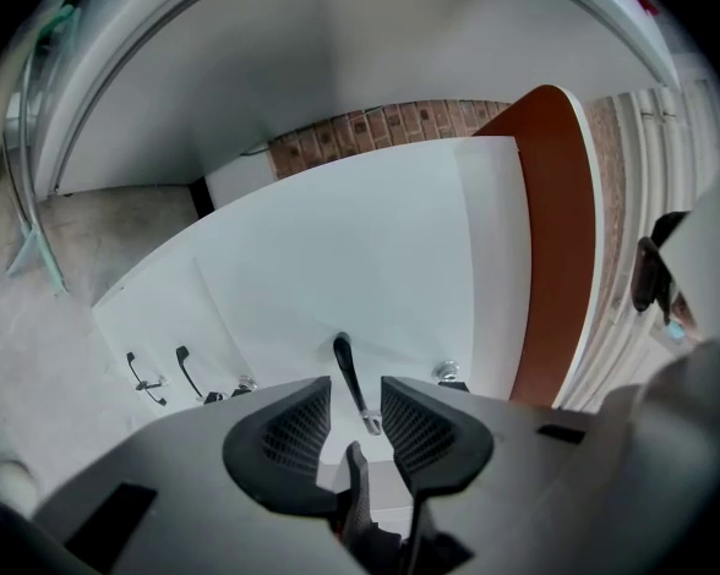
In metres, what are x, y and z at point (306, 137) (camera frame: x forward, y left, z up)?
(0.524, 0.183, 0.524)

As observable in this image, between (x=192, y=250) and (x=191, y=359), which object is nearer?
(x=192, y=250)

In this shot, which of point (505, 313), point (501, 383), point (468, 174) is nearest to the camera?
point (468, 174)

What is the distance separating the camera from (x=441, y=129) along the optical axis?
512mm

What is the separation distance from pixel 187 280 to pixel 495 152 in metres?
0.27

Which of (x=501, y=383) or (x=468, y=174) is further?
(x=501, y=383)

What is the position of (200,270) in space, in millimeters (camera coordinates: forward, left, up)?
(121, 129, 13)

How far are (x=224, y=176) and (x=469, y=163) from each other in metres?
0.78

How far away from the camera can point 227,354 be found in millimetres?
143

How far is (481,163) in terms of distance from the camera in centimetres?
10.6

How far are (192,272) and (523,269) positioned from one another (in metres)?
0.28

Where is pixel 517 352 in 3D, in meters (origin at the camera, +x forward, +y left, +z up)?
(0.159, -0.169, -0.071)

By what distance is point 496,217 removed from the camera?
0.12m

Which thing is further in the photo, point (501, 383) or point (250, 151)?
point (250, 151)

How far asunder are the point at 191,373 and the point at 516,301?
0.35 metres

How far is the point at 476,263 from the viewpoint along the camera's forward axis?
0.426 feet

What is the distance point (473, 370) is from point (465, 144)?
200mm

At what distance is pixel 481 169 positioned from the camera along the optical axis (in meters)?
0.11

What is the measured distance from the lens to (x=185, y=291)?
12.5 cm

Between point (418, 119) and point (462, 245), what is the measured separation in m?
0.69

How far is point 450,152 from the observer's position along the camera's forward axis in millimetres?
105

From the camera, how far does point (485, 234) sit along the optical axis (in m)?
0.12

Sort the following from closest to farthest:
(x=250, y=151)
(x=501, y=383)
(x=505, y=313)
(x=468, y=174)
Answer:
(x=468, y=174), (x=505, y=313), (x=501, y=383), (x=250, y=151)
